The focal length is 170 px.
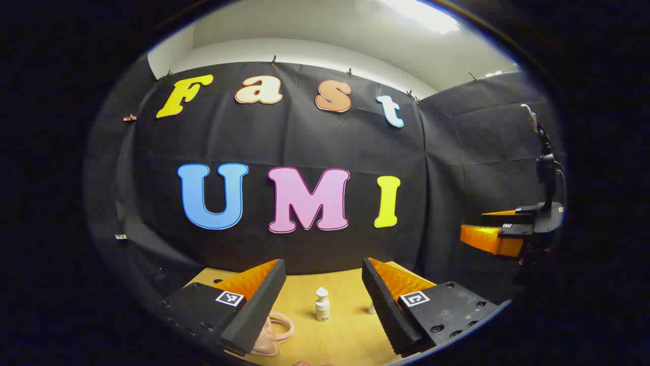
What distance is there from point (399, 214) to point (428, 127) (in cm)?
74.7

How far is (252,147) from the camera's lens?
636 mm

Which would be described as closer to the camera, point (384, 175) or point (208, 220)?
point (208, 220)

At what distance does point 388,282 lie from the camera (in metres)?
0.091

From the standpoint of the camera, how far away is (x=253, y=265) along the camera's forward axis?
25.61 inches

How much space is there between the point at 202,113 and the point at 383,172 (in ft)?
3.337

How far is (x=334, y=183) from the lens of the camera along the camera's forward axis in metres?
0.744

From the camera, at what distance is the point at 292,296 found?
540 millimetres

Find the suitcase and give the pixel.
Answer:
(266,342)

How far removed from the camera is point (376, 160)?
833mm

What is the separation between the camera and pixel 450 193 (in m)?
0.772

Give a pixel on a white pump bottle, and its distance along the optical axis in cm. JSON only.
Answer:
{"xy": [321, 305], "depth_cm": 36.3}

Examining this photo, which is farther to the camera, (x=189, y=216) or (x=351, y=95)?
(x=351, y=95)

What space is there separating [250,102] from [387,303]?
0.897 metres

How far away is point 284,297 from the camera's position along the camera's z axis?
522 millimetres

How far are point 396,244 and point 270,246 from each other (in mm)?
682

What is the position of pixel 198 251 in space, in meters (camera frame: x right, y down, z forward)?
(-0.663, 0.379, 0.572)

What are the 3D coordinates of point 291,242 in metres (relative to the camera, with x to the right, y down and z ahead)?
(-0.167, 0.286, 0.693)

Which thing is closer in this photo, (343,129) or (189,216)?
(189,216)
